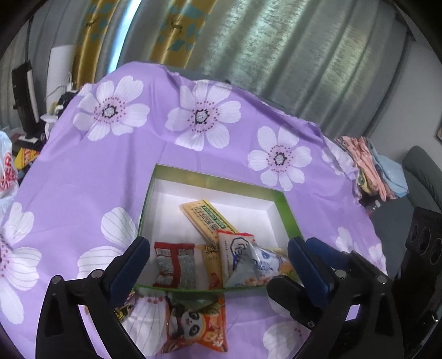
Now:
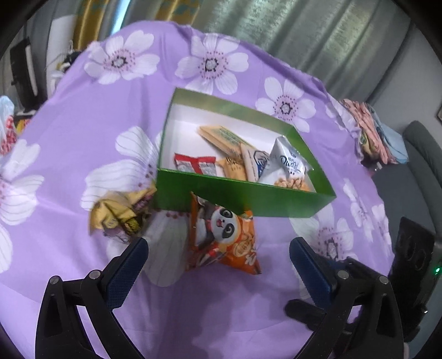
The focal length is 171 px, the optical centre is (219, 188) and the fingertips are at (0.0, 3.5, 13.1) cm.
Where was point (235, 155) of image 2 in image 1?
[213, 244]
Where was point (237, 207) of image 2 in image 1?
[212, 296]
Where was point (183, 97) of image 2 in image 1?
[164, 173]
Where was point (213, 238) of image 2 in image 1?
[182, 332]
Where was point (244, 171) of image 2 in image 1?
[220, 263]
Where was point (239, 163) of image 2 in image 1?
[216, 252]
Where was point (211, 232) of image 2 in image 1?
[181, 327]
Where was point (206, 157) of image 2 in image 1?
[185, 244]
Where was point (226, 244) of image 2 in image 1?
[191, 339]
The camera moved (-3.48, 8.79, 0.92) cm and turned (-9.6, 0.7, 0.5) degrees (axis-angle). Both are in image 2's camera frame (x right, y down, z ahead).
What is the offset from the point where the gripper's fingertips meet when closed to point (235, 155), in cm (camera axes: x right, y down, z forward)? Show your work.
In image 1: (213, 244)
Lens distortion: small
Without the rotation = (213, 244) rotated by (9.6, -0.7, -0.5) degrees = (212, 214)
Disparity in y = 214 − 155 = 59 px
Pixels from centre = 214 − 188 = 26 px
Depth = (focal length × move down − pixels from centre × move ahead) / disparity = (171 × 8.79 − 26 × 0.92) / 59 = (1503.09 − 23.92) / 59 = 1479.17 / 59 = 25.1 cm
Right of the camera ≈ 2.4 cm
Down from the camera ≈ -5.0 cm
Offset = (right, down, depth) − fingertips = (2.4, -5.0, 25.1) − (0.0, 3.5, 13.1) = (2.4, -8.5, 12.0) cm
Would closing now pinch that exact spot? no
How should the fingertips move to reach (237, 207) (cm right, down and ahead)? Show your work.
In image 1: (212, 296)
Lens distortion: too large to triangulate
Depth ≈ 20.5 cm
Right of the camera = (x − centre x) × depth / focal length = (237 − 219) × 20.5 / 171 = 2.2 cm
Down from the camera = (y − centre y) × depth / focal length = (207 − 188) × 20.5 / 171 = 2.3 cm
Offset = (right, down, depth) − fingertips = (2.2, 2.3, 20.5) − (0.0, 3.5, 13.1) = (2.2, -1.2, 7.4) cm
Would closing now pinch that exact spot? no
